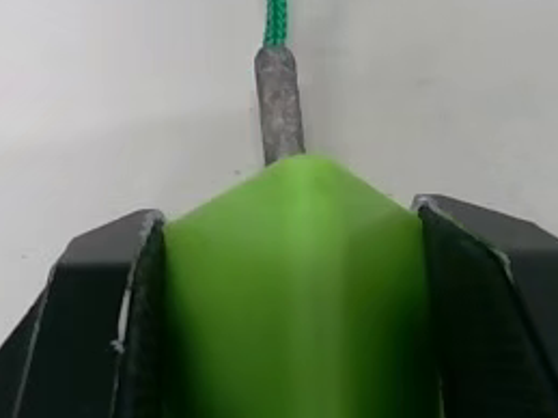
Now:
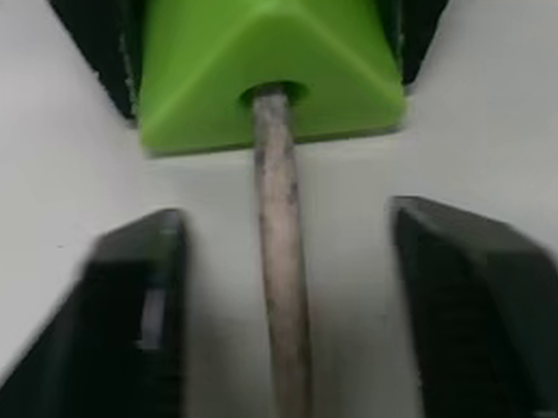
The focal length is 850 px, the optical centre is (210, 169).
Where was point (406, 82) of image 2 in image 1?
moved
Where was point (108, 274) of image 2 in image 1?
on the gripper
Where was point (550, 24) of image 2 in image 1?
hidden
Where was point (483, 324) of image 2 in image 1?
on the gripper
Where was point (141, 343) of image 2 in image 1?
on the gripper
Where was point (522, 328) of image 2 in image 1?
on the gripper
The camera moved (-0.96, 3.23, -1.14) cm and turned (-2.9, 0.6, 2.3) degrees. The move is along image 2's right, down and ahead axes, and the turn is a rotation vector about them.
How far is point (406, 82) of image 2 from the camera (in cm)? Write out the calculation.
Match in image 1: it moved, so can't triangulate
Estimated depth ≈ 10.4 cm
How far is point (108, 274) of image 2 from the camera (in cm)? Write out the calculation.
Match in image 1: it moves with the camera, so can't triangulate
Estimated depth ≈ 8.2 cm
